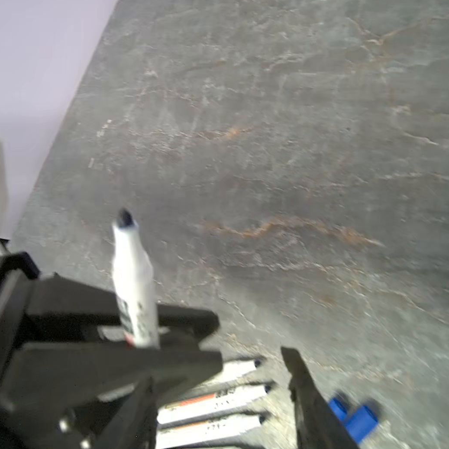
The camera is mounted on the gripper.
In a mirrored copy of this image, which would be further right, the white pen seen at (232, 397) or the blue pen cap seen at (362, 423)?
[1] the white pen
[2] the blue pen cap
Answer: 1
When the white pen seen at (232, 397) is spotted before the blue pen cap seen at (362, 423) during a straight side-to-side glance across the photo, toward which side, left or right, is the glance moving?
[1] right
[2] left
Answer: 1
